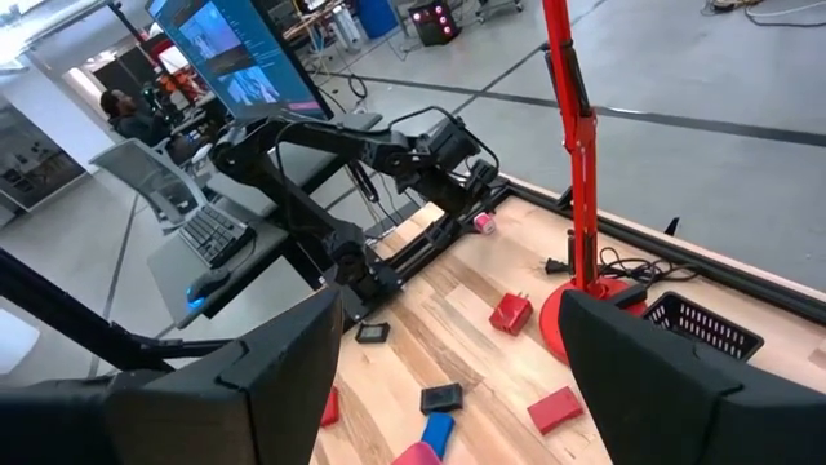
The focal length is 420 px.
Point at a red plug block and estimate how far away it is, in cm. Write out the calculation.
Position in the image: (511, 311)
Endpoints: (501, 330), (523, 297)
Size in pixels = sqrt((523 - 501)^2 + (330 - 297)^2) = 40 px
Real size ≈ 6.4 cm
Distance = focal length * real size / size in pixels = 420 * 6.4 / 40 = 67.2 cm
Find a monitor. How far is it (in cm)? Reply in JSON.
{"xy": [222, 31], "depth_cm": 101.5}
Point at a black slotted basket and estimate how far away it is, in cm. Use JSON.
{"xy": [675, 314], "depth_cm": 53.4}
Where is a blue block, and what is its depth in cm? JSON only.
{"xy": [440, 420], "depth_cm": 58.9}
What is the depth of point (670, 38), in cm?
287.9
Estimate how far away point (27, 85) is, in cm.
466.0
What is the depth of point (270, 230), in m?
1.163
